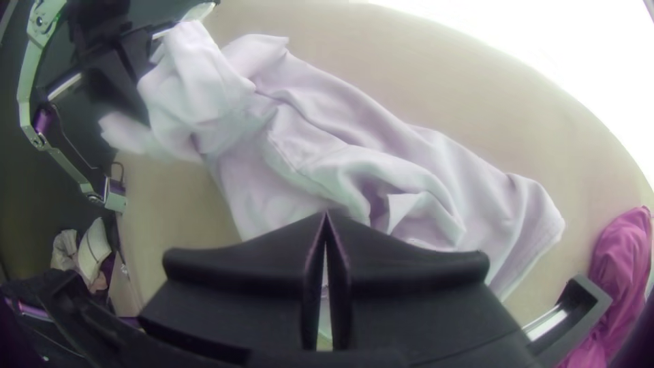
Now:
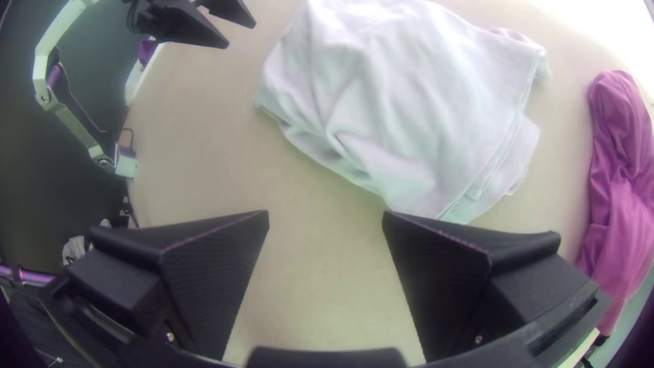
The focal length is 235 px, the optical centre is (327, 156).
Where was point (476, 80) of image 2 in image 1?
hidden
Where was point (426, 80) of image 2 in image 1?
hidden
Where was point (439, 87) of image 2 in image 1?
hidden
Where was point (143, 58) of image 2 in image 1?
hidden
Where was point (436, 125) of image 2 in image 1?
hidden
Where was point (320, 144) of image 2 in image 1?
hidden
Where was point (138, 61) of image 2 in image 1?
hidden
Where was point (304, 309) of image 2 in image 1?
out of view
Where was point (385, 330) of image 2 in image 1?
out of view
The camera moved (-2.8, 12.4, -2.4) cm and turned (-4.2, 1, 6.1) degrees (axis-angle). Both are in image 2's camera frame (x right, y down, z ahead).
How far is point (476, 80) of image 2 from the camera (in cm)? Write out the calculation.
Same point in image 1: hidden, so can't triangulate
Depth ~ 14.8 cm
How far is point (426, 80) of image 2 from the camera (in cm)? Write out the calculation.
Same point in image 1: hidden, so can't triangulate
Depth ~ 16.3 cm
